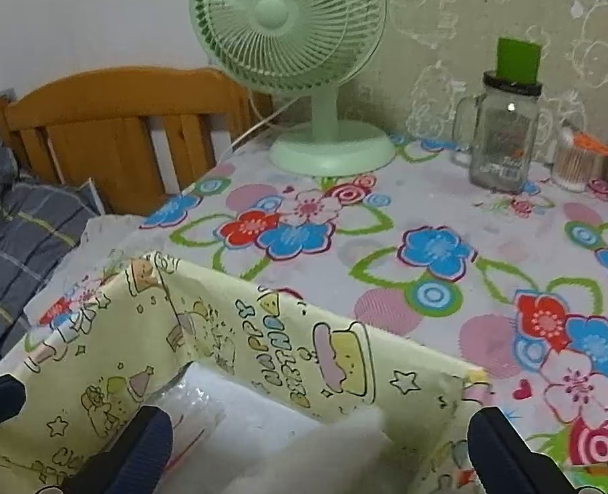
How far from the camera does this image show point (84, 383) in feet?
0.641

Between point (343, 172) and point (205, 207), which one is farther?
point (343, 172)

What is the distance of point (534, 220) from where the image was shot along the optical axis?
414 mm

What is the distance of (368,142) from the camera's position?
546mm

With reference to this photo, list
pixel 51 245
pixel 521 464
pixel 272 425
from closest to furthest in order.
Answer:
pixel 521 464 → pixel 272 425 → pixel 51 245

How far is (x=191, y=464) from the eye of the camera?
8.39 inches

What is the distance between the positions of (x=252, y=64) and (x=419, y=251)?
268 mm

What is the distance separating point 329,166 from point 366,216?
0.113m

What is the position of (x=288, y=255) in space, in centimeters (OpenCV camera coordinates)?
(-1.5, 0.8, 38.5)

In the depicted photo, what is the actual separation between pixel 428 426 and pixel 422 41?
1.772ft

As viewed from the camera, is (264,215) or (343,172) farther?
(343,172)

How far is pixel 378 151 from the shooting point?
533mm

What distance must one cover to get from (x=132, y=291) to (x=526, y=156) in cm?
43.3

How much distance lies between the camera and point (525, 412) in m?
0.230

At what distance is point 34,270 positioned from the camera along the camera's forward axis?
2.415 feet

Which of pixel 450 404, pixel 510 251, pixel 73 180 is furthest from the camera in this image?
pixel 73 180

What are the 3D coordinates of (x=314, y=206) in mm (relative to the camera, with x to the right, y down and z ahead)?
(11, -45, 455)

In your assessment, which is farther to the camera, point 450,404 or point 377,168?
point 377,168

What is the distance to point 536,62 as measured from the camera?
0.377 metres

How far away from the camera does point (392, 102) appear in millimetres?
607

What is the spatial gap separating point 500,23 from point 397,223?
0.346 m

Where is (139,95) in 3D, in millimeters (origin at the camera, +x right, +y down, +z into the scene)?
(-330, -313, 747)

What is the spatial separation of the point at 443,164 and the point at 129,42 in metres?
0.654
